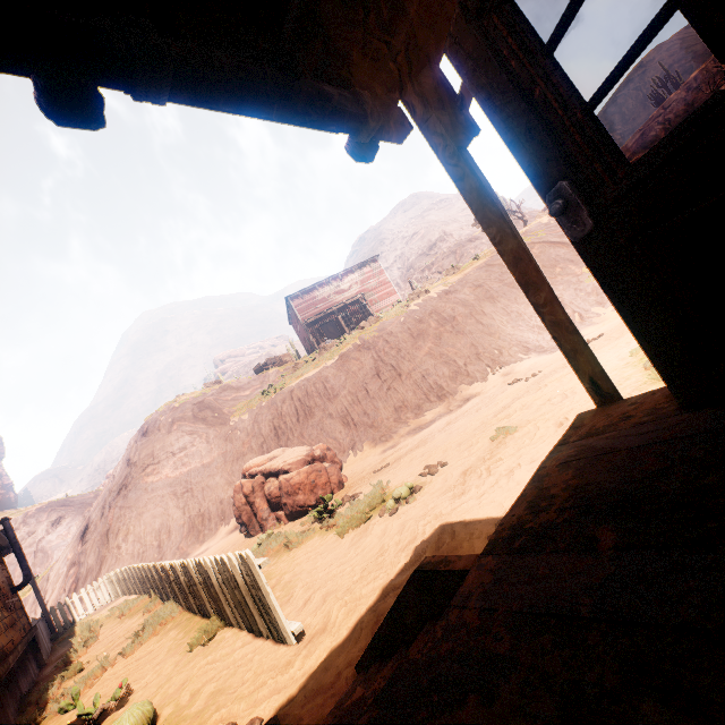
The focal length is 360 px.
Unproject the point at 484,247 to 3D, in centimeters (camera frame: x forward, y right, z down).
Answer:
(4669, 1568, -1481)

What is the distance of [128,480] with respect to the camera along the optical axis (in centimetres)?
1970

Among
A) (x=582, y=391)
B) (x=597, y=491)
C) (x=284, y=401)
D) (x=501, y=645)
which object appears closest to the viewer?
(x=501, y=645)

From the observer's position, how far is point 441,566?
5.57 ft

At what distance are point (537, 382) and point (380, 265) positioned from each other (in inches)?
1153

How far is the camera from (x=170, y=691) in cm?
417

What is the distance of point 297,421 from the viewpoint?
55.1 feet

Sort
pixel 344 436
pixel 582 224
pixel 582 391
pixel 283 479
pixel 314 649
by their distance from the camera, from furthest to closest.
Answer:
1. pixel 344 436
2. pixel 283 479
3. pixel 582 391
4. pixel 314 649
5. pixel 582 224

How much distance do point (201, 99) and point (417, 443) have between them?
402 inches

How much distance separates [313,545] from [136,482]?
55.7 ft

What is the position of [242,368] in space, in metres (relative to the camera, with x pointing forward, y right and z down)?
(67.38, -22.21, 1.16)

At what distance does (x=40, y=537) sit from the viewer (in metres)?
35.6

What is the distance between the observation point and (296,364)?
980 inches

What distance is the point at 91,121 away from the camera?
165 cm

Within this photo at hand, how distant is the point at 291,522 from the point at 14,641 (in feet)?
19.4

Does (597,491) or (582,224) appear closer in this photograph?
(597,491)

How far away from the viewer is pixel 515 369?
13812 millimetres

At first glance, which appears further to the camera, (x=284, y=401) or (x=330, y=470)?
(x=284, y=401)

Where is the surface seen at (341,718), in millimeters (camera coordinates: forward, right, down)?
(2008, -116, 1973)

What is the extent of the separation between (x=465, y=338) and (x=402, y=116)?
14633mm

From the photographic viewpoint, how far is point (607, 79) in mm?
1341

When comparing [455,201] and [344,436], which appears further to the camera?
[455,201]

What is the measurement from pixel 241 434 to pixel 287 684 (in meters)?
16.1
